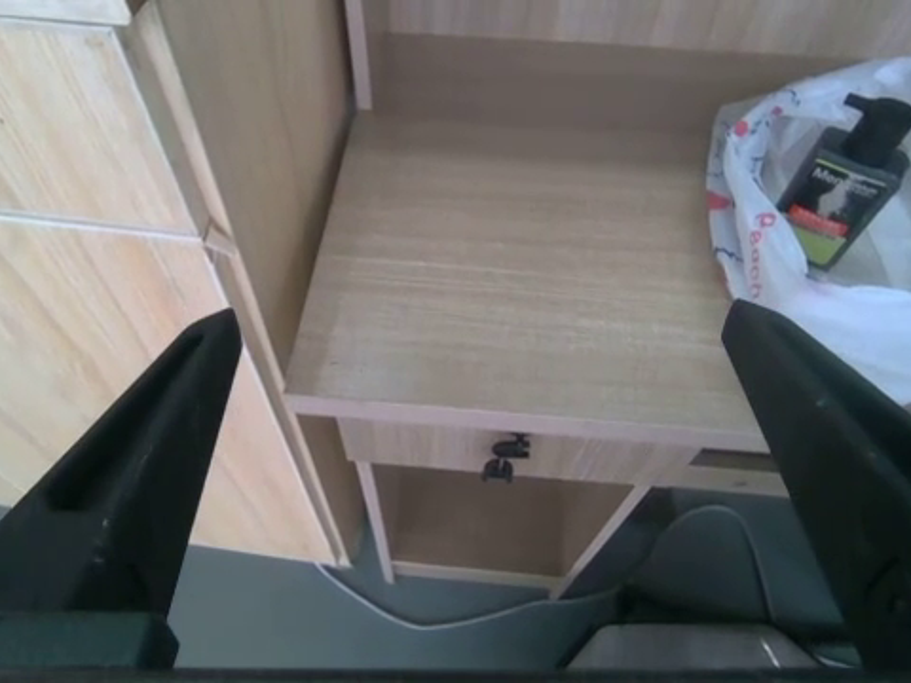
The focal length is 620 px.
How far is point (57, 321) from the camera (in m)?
0.468
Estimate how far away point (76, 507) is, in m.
0.083
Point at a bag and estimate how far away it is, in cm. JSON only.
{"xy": [904, 306], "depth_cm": 36.7}
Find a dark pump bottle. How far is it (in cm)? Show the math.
Location: (845, 183)
Edges: (812, 151), (886, 202)
Size in the image = √((886 − 812)² + (202 − 151)²) = 90 px
Real size ≈ 6.2 cm
Depth = focal length × real size ÷ size in the image = 620 × 6.2 ÷ 90 = 42.7 cm
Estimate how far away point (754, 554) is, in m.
1.068
